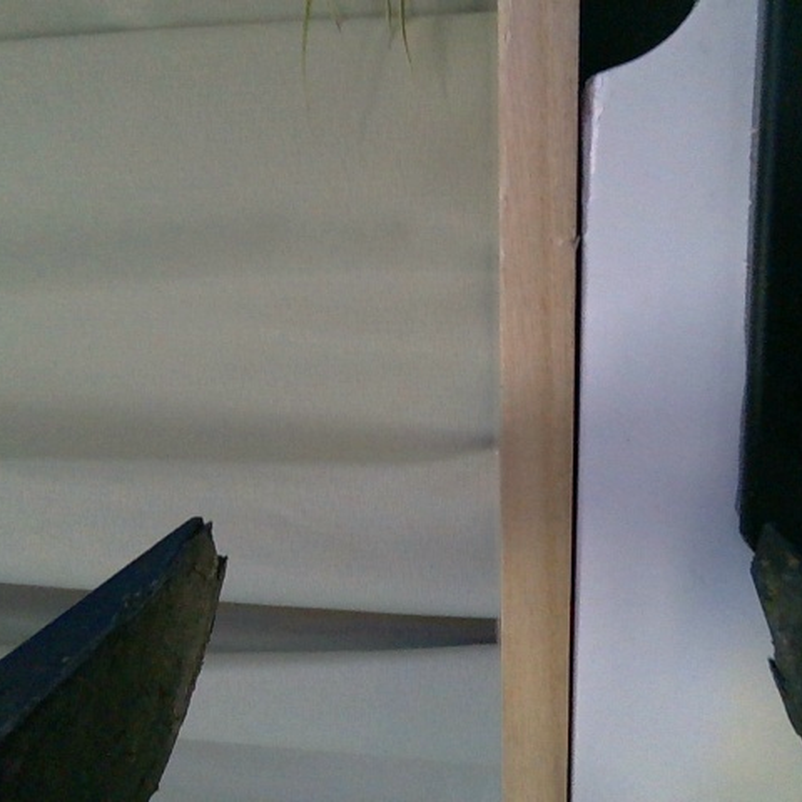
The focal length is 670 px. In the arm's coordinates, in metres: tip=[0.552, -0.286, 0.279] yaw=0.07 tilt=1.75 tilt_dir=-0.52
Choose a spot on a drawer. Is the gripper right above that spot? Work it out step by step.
Drawer: pixel (662, 435)
Going straight down, the gripper lands at: (559, 534)
Offset right in the image ≈ 0.001 m
Offset up in the image ≈ -0.015 m (as if seen from straight overhead; perspective puts the point's pixel above the landing spot)
Image right, in the arm's axes = (cos(yaw), sin(yaw)) = (cos(0.07), sin(0.07)) = (0.998, 0.070)
Image up, in the arm's axes = (-sin(yaw), cos(yaw)) = (-0.070, 0.998)
Move = offset right × image right + offset up × image up = 0.001 × (0.998, 0.070) + (-0.015) × (-0.070, 0.998) = (0.002, -0.015) m
Goal = tip + move = (0.552, -0.286) + (0.002, -0.015) = (0.554, -0.301) m
Distance to move = √(0.002² + (-0.015)²) = 0.015 m
Lined up (within 0.02 m)? 0.015 < 0.02, so yes
